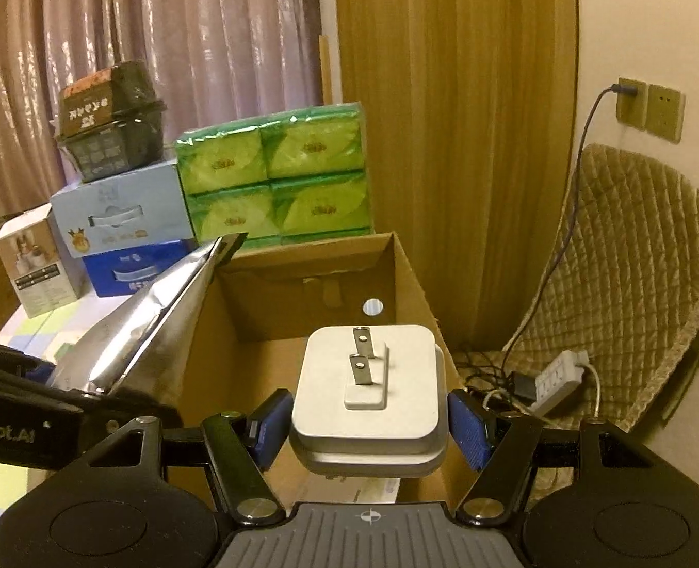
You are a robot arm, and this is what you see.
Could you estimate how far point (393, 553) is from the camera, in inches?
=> About 1.8 inches
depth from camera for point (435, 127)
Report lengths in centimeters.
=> About 70.5 centimeters
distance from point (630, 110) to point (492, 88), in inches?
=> About 11.0 inches
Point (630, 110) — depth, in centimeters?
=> About 51.9 centimeters
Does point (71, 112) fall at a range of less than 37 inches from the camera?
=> Yes
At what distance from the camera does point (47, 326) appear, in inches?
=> About 22.5 inches
